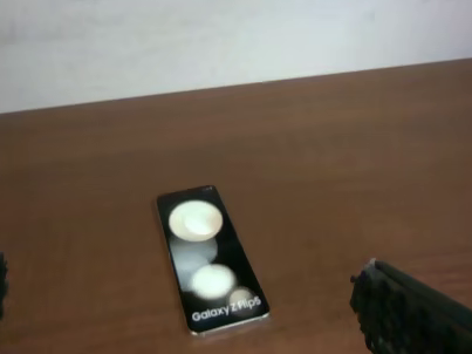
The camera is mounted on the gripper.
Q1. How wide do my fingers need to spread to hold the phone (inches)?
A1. 3 inches.

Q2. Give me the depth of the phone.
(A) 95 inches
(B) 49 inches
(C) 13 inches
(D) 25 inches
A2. (C)

